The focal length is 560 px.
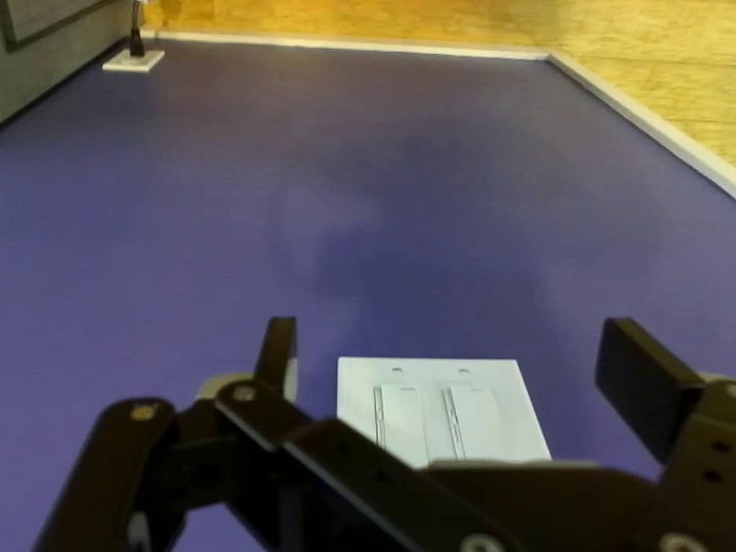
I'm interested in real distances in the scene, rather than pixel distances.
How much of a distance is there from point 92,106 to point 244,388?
0.763 metres

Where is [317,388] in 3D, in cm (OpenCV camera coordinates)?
(-3.4, 7.4, 36.6)

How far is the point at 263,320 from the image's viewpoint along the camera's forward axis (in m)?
0.413

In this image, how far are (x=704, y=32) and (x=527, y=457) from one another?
1.227 m

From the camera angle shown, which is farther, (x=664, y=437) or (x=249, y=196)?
(x=249, y=196)

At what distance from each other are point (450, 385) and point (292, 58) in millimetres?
847

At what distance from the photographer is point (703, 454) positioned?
93 mm

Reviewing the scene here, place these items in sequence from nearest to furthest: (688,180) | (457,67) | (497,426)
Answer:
1. (497,426)
2. (688,180)
3. (457,67)

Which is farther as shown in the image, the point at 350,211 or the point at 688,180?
the point at 688,180

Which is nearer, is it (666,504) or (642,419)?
(666,504)

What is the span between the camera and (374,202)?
0.576 m

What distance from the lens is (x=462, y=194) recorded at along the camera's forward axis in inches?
23.82

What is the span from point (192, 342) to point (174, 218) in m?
0.176

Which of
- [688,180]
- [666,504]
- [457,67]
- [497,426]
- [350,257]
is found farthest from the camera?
[457,67]

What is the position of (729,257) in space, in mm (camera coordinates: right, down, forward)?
(334, -17, 537)

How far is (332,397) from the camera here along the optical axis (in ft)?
1.184

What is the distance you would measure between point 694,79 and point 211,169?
112.8 cm

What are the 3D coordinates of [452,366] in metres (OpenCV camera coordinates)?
(0.058, 0.062, 0.391)

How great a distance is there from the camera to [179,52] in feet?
3.331

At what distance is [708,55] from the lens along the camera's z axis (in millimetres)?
1227

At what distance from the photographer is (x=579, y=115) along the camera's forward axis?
2.884ft

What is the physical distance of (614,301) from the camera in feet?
1.522

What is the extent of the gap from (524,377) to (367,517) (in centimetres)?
32.7
